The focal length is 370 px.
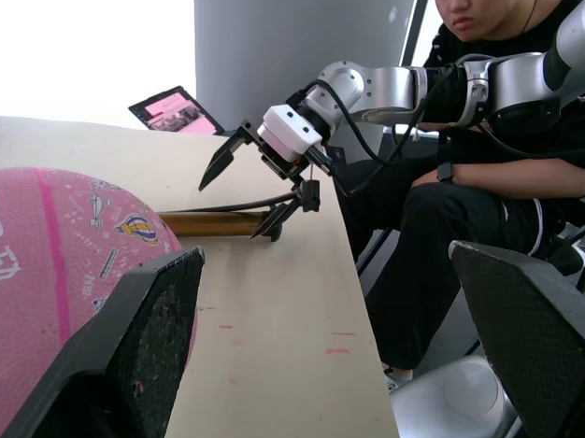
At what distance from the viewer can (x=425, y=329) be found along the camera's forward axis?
33.13 inches

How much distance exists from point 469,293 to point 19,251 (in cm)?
16.1

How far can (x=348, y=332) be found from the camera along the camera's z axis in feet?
1.115

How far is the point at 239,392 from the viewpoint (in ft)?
0.903

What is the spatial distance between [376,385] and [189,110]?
3.587 feet

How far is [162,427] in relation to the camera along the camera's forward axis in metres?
0.072

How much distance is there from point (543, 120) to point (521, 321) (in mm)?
374

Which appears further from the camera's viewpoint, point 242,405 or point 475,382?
point 475,382

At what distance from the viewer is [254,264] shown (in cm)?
40.5

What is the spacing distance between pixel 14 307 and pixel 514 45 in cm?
102.1

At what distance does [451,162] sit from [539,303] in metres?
0.913

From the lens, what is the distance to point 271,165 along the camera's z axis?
38.9cm

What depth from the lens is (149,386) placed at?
0.067 metres

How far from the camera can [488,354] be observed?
85 mm

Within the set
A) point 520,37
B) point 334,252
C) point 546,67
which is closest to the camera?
point 546,67

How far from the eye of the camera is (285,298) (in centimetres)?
36.7

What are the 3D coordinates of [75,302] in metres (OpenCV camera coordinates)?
(-0.082, 0.031, 0.138)

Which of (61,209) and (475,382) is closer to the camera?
(61,209)

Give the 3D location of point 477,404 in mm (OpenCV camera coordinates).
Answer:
(191, 191, 374)

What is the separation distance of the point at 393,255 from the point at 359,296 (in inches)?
20.51

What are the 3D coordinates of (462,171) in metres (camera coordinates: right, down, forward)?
(0.404, -0.113, 0.872)

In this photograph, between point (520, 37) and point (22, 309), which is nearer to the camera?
point (22, 309)

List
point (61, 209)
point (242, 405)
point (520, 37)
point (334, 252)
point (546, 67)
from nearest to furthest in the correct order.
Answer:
point (61, 209) → point (242, 405) → point (546, 67) → point (334, 252) → point (520, 37)
